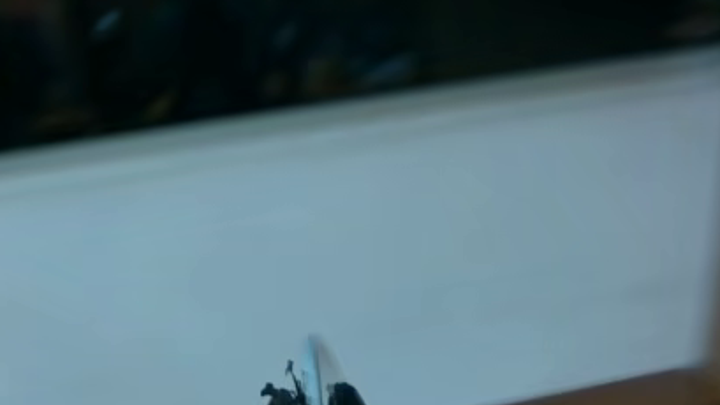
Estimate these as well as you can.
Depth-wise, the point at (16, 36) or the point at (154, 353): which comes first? point at (16, 36)
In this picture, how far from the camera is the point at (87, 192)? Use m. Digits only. 0.506
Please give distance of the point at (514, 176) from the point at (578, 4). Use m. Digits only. 0.169
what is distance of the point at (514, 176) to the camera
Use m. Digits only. 0.598
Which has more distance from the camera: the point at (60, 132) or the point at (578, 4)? point at (578, 4)
